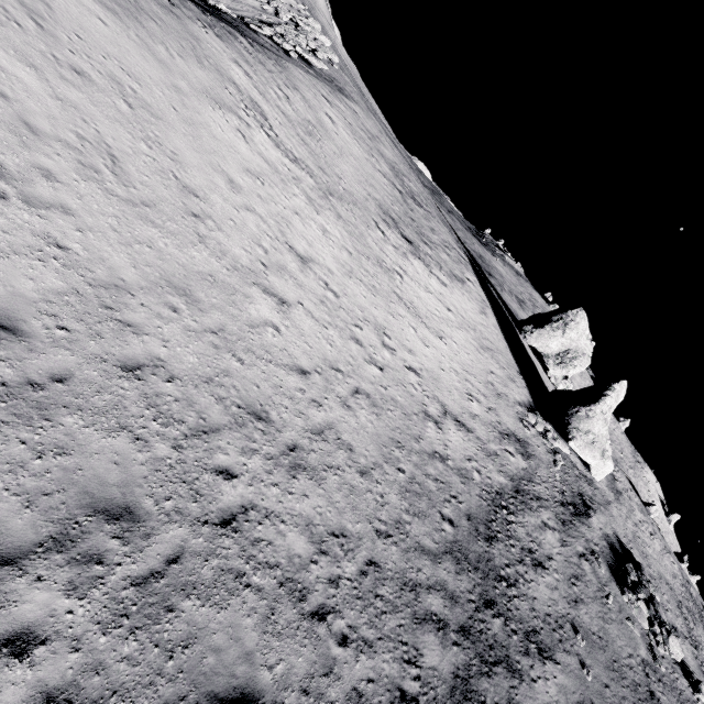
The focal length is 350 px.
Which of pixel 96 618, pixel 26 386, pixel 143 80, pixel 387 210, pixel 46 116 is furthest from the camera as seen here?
pixel 387 210

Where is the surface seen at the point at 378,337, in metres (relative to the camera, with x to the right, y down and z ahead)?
(1.31, -0.72, 17.17)

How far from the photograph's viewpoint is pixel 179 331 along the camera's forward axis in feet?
30.7

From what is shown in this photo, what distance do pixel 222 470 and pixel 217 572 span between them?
7.01 ft

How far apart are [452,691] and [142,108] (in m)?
20.1

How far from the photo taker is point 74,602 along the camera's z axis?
18.1ft

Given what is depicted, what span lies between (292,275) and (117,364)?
25.6 feet

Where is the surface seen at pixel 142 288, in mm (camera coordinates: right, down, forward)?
(-5390, -1627, 9055)

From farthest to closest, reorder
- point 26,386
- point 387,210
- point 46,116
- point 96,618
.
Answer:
1. point 387,210
2. point 46,116
3. point 26,386
4. point 96,618

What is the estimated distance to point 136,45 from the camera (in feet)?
40.2

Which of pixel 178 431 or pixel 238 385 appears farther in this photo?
pixel 238 385

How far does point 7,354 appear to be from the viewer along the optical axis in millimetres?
6285

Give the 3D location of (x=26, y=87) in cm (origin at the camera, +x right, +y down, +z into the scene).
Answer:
(-796, -648, 862)

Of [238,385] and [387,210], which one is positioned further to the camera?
[387,210]

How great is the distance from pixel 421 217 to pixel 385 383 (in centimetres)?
2142

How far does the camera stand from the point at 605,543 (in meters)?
22.2

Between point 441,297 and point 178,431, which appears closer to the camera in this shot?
point 178,431

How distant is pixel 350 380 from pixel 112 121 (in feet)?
36.6

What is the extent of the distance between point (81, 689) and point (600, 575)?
2399 centimetres

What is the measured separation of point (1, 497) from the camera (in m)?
5.42

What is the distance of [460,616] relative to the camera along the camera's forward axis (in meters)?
11.8

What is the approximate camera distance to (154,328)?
8828 mm

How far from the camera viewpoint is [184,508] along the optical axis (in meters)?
7.46
